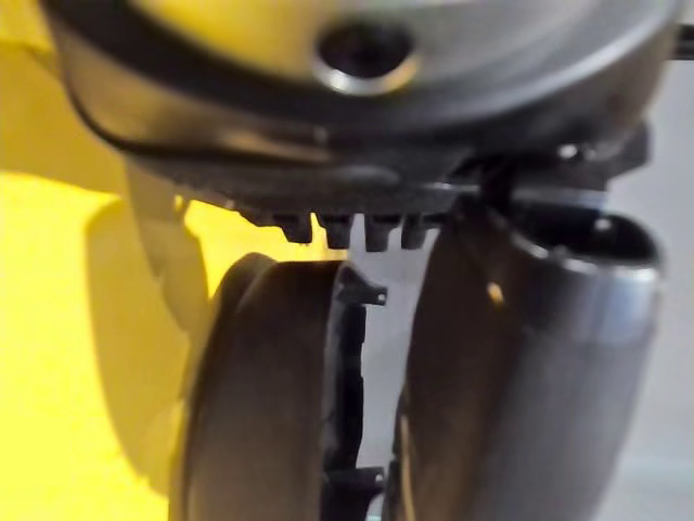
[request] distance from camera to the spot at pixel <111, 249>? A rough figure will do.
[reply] It's roughly 7 centimetres from the lens.
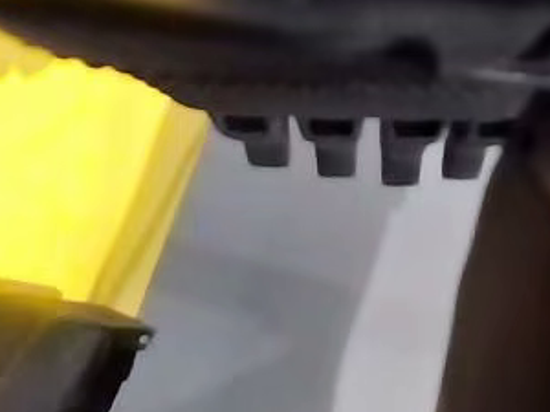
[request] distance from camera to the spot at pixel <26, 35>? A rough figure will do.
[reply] It's roughly 6 centimetres from the lens.
